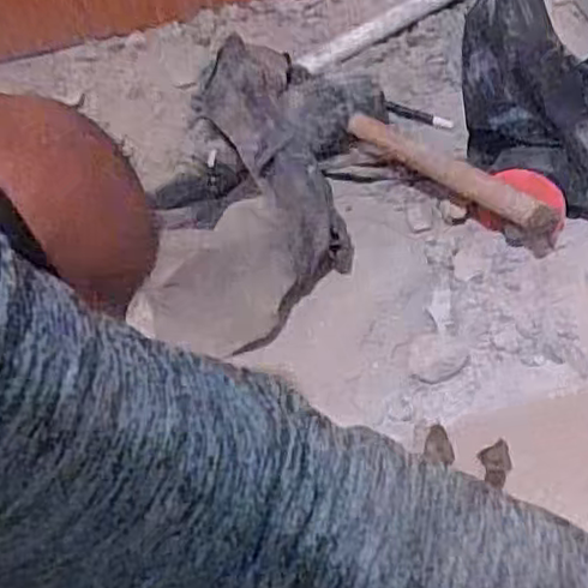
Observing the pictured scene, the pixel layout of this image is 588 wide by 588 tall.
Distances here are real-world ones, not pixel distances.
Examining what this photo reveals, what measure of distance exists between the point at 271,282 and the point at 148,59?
1.182ft

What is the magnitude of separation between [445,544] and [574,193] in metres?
0.461

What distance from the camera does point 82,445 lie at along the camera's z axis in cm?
24.4

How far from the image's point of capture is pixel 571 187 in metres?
0.684

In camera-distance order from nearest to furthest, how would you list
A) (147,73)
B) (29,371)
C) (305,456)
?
1. (29,371)
2. (305,456)
3. (147,73)

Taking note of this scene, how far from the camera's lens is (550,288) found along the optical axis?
688 millimetres

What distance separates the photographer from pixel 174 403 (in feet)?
0.897

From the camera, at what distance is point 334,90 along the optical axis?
30.49 inches

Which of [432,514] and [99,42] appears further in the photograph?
[99,42]

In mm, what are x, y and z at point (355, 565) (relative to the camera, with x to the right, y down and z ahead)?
(24, 100, 310)

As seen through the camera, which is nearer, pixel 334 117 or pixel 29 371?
pixel 29 371

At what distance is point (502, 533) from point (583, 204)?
18.87 inches

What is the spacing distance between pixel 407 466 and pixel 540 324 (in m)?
0.391

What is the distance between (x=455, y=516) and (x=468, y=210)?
1.505 feet

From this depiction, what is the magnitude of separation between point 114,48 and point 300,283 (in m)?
0.419

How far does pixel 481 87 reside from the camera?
687 mm

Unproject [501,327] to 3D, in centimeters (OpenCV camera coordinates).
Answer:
(17.8, 2.9, 68.4)

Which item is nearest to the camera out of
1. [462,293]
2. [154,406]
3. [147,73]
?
[154,406]

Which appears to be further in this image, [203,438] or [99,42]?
[99,42]

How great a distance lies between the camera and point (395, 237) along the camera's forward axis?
2.529 ft

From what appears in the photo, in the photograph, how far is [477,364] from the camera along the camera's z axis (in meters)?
0.669

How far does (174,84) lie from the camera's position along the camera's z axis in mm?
893

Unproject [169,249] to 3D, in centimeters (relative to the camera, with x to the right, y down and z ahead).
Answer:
(-10.8, -4.1, 74.0)
